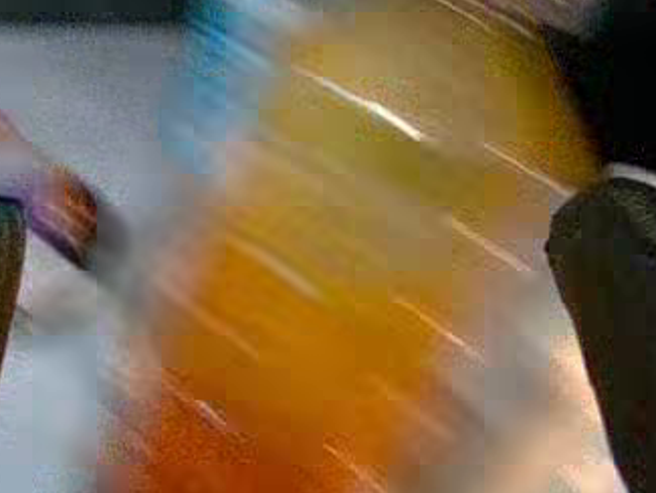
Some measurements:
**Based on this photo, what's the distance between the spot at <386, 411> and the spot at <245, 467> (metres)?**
Around 0.028 metres.

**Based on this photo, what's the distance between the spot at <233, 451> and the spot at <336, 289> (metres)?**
Around 0.038 metres.

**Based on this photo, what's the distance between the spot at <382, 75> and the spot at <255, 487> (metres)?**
Around 0.075 metres.

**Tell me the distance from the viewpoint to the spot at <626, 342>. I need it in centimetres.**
Around 8.9 centimetres.

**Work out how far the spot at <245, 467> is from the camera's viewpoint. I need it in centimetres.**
Around 14.6 centimetres.

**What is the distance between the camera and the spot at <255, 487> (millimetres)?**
Around 147 millimetres.

